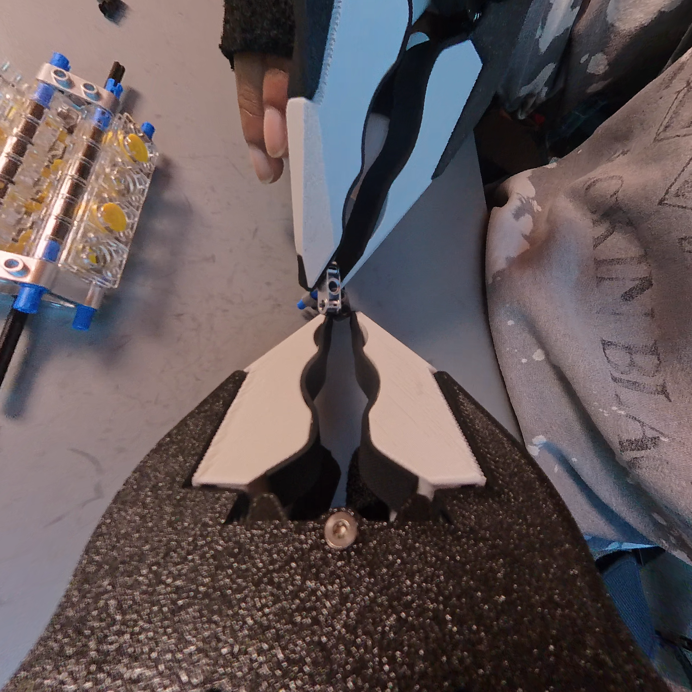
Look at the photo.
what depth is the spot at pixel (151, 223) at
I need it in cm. It's 13.0 centimeters away.
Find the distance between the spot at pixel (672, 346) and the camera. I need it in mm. It's about 155 millimeters away.
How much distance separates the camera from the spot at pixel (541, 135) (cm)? The depth is 32.4 centimeters.
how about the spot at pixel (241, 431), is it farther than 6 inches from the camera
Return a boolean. false
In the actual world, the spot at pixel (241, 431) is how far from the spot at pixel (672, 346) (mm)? Around 218 millimeters, point to point.
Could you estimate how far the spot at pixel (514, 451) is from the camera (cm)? About 7.1 centimeters.
